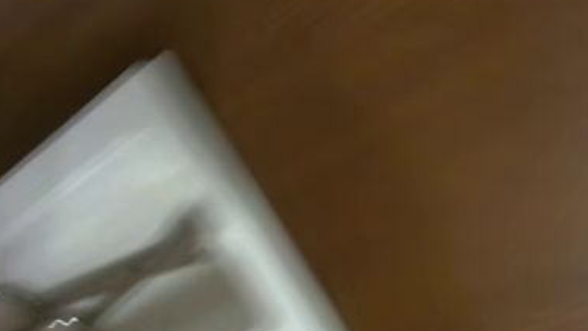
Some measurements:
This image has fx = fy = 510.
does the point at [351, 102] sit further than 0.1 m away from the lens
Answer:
Yes
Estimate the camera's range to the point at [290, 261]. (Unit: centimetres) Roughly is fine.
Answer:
The camera is 25 cm from the point at [290, 261].
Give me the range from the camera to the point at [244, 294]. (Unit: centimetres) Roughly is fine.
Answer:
26 cm.
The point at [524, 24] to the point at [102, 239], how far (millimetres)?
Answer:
Just about 237 mm.
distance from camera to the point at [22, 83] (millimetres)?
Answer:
It's 295 mm away.
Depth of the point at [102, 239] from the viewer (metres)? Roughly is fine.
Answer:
The camera is 0.29 m from the point at [102, 239].
